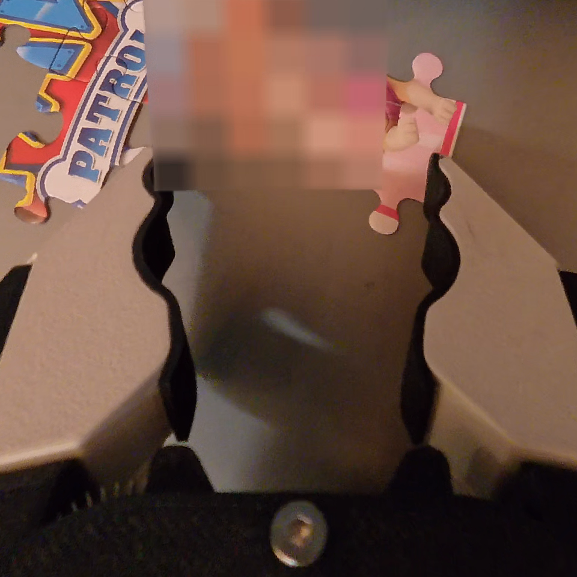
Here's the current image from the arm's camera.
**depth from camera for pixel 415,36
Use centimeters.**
15.2 centimeters, roughly.

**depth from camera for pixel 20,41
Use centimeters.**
15.0 centimeters, roughly.

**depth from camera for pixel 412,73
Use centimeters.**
15.2 centimeters, roughly.

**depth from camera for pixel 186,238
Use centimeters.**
15.0 centimeters, roughly.

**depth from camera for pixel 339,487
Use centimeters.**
14.8 centimeters, roughly.

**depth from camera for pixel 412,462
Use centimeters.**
6.5 centimeters, roughly.

